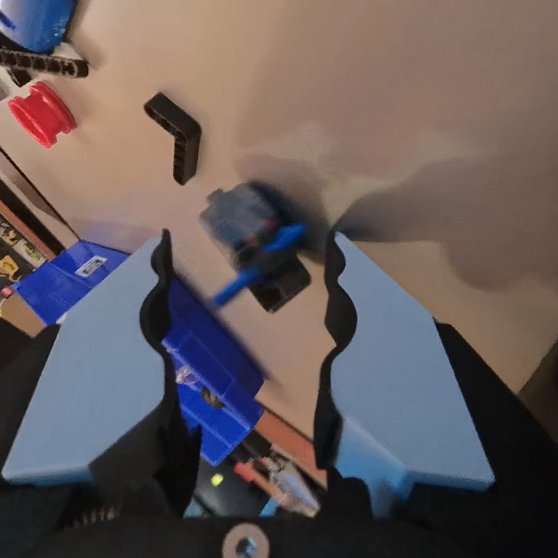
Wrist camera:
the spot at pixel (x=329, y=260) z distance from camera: 128 millimeters
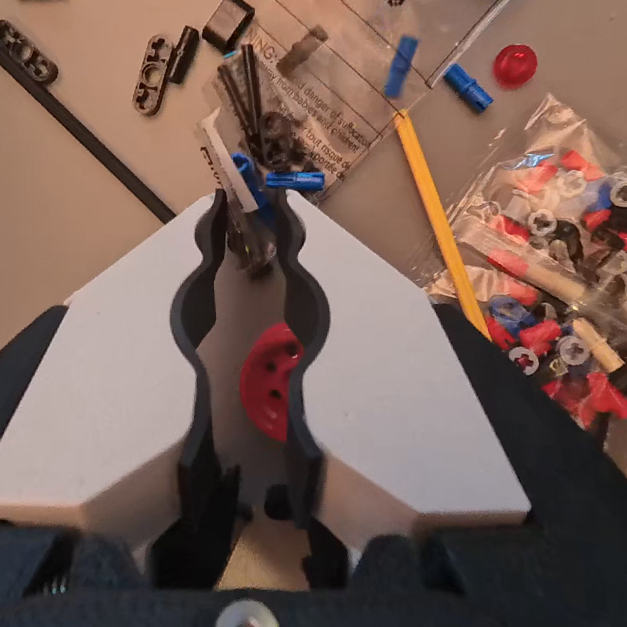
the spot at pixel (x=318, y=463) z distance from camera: 72 millimeters
